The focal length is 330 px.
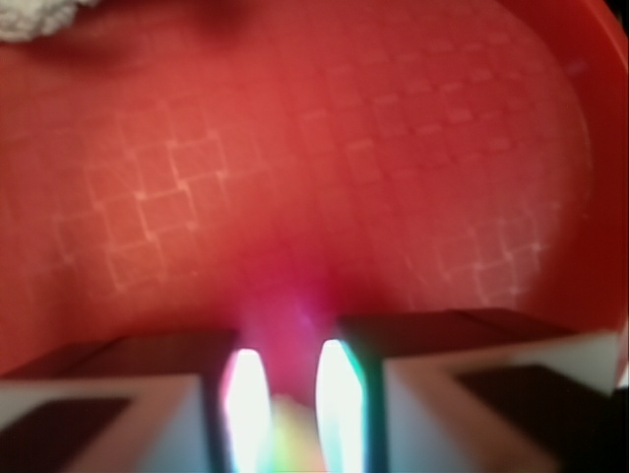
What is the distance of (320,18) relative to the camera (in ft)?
0.233

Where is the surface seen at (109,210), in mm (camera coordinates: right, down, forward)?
(-40, -6, 67)

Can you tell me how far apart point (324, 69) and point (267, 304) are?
54mm

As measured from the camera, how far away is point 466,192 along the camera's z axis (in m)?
0.077

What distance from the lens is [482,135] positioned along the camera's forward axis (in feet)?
0.254

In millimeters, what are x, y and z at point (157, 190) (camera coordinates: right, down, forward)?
(-30, -11, 68)

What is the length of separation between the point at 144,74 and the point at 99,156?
0.020 m

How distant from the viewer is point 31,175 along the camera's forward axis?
6.4 cm

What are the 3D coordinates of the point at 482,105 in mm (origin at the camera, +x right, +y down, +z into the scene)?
(45, -33, 77)

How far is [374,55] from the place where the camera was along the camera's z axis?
73 millimetres

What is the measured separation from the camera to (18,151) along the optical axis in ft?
0.207

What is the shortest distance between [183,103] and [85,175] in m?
0.026

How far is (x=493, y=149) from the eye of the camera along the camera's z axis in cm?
7.8

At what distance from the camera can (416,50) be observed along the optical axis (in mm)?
75

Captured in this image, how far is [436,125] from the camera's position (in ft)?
0.249

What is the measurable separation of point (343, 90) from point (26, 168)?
70 mm

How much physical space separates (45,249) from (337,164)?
65mm

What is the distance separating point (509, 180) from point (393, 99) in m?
0.036
